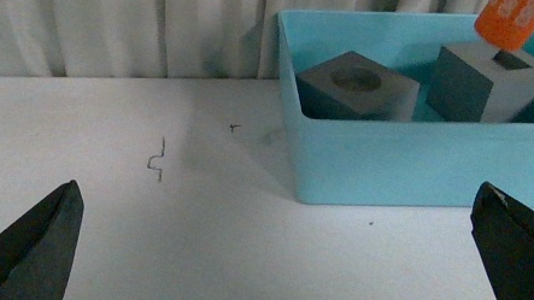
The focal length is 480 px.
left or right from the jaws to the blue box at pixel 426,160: right
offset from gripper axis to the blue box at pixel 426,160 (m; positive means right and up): (0.168, -0.196)
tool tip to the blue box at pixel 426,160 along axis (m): 0.252
